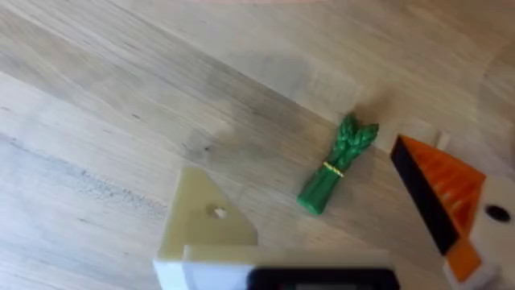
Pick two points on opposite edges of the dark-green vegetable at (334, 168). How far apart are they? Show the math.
True size ≈ 10.2 cm
Endpoints: (309, 211), (362, 124)
Size in the image = √((362 − 309)² + (211 − 124)²) = 102 px
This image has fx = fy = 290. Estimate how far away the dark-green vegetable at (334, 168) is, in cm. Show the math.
Depth = focal length × true size ÷ size in the image = 290 × 10.2 ÷ 102 = 29.0 cm
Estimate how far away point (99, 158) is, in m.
0.26
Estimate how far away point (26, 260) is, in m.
0.26
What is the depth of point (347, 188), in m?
0.30
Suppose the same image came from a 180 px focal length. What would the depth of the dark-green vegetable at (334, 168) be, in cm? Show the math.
Depth = focal length × true size ÷ size in the image = 180 × 10.2 ÷ 102 = 18.0 cm
